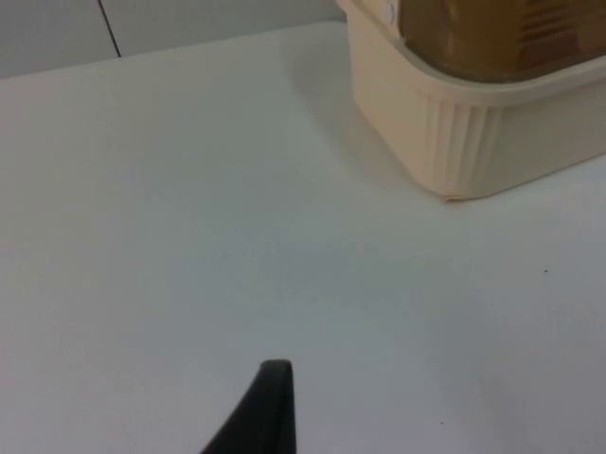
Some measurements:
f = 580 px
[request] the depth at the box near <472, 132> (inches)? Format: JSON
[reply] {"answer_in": 17.8}
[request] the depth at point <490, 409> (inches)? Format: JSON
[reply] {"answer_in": 15.5}
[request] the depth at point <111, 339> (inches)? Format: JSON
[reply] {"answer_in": 17.7}
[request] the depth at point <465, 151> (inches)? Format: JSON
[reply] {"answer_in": 18.5}
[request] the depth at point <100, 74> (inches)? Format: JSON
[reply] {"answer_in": 27.9}
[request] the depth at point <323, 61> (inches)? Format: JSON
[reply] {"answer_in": 27.3}
